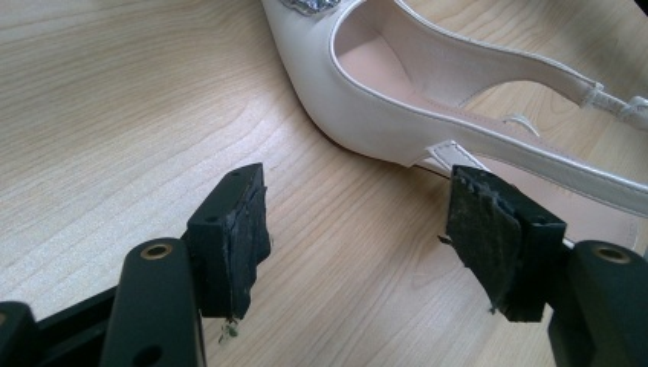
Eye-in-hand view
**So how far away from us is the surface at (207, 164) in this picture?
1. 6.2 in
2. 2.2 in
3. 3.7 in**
1

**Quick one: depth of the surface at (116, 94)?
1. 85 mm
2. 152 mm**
2

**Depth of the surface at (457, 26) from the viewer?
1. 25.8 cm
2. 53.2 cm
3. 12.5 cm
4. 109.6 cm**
1

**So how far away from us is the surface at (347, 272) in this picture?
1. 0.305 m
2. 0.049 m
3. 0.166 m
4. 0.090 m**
3

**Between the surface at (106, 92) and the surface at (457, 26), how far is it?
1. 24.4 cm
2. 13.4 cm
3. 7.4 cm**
1

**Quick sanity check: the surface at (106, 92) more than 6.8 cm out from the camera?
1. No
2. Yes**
2

